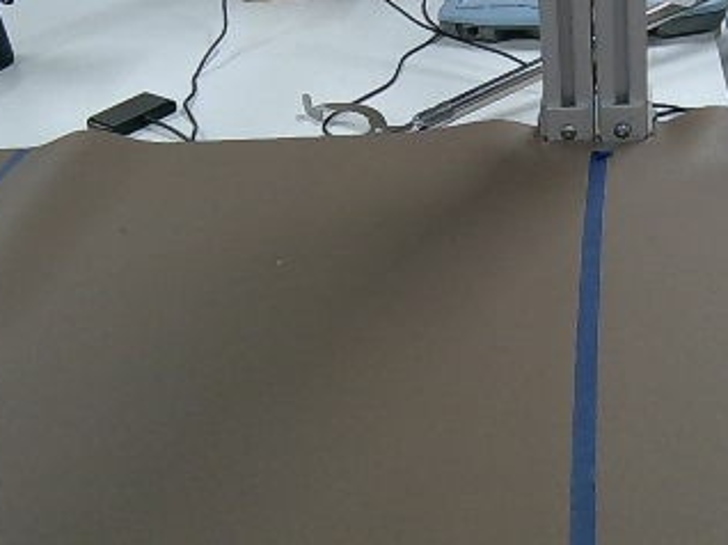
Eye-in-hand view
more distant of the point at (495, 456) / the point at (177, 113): the point at (177, 113)
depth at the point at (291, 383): 498 millimetres
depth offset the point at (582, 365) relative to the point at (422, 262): -93 millimetres
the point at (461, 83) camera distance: 1017 millimetres
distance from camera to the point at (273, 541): 415 millimetres
